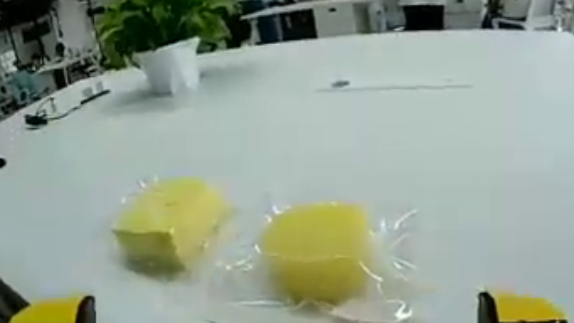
Query: If you removed whichever of the yellow silicone block at [315, 246] or the potted plant at [155, 24] is further left in the image, which would remain?
Result: The yellow silicone block
Query: Tallying items from right to left across the image, does the potted plant at [155, 24] get tallied before the yellow silicone block at [315, 246]?
Result: No
